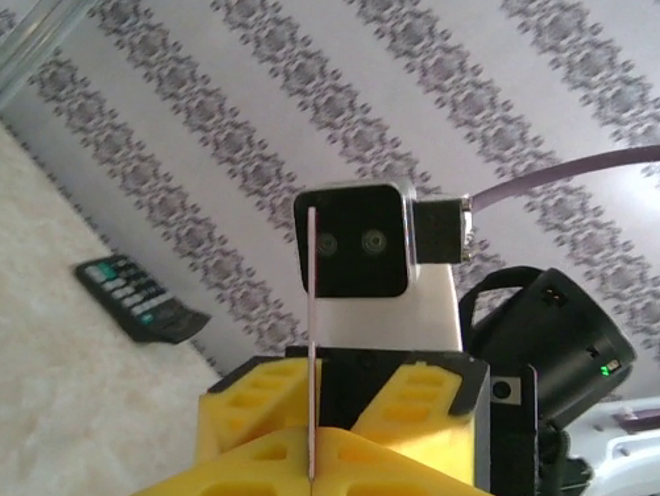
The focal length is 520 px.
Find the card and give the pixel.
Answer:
(312, 342)

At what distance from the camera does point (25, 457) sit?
35.3 centimetres

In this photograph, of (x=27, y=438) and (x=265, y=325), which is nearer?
(x=27, y=438)

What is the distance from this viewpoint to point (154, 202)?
731mm

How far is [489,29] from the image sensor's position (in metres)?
0.67

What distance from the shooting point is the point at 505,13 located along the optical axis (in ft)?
2.17

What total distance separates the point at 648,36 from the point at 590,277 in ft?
0.99

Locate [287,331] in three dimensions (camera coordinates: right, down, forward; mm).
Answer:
(-60, 118, 729)

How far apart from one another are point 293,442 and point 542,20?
0.71 meters

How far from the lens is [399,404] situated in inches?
5.03

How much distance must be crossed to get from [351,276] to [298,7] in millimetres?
597

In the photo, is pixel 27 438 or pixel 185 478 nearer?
pixel 185 478

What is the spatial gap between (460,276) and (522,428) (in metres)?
0.55

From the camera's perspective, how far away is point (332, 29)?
68.5cm

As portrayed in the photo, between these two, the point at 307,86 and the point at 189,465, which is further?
the point at 307,86

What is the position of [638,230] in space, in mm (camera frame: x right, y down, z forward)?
(394, -22, 676)

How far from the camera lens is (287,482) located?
0.07 m

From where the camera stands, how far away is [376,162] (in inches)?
27.36
